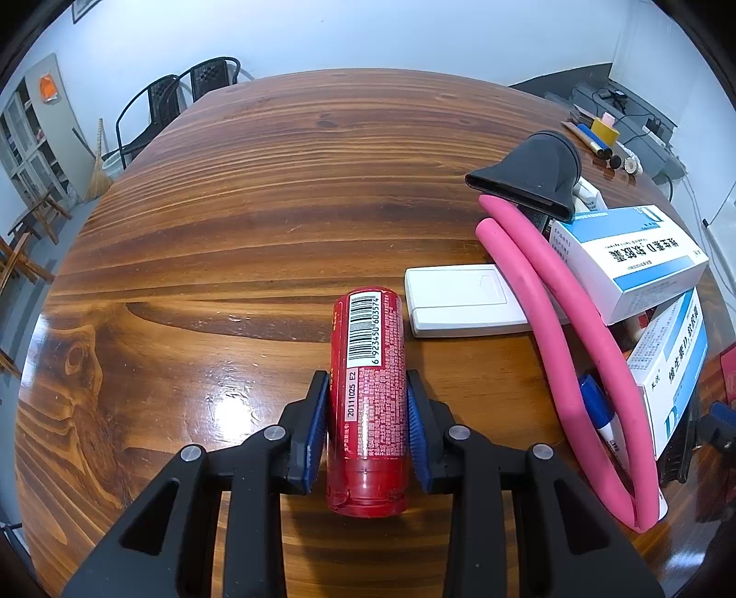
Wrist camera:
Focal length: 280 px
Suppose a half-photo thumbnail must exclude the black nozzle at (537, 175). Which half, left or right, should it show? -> left
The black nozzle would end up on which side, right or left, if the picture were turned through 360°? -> right
